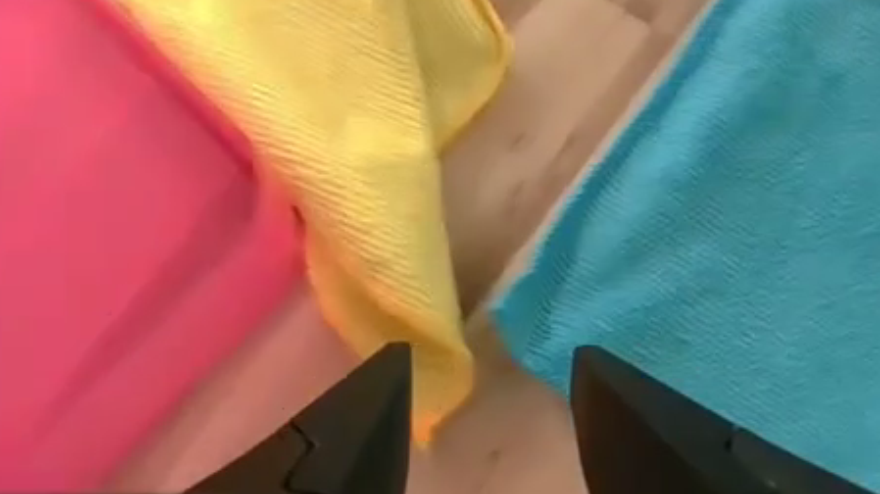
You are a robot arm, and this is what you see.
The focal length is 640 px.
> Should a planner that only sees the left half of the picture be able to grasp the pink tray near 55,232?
Yes.
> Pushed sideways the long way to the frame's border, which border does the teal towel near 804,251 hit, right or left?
Left.
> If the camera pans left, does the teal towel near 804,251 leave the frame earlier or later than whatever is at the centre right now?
Earlier.
